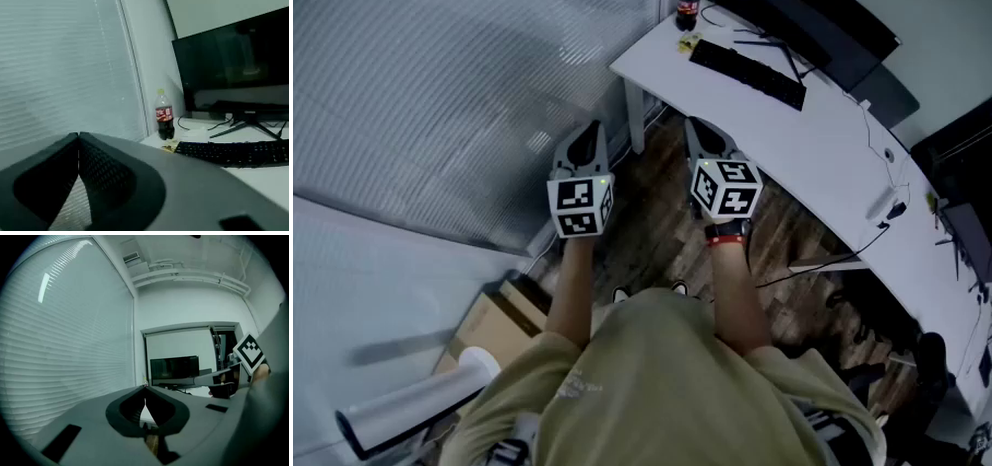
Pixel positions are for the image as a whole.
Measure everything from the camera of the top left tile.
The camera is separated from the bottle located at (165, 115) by 78.6 cm.
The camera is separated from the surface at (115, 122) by 78.6 cm.
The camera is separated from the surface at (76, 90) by 59.9 cm.
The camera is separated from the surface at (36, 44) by 42.7 cm.
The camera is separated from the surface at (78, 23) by 55.4 cm.
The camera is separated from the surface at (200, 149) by 68.6 cm.
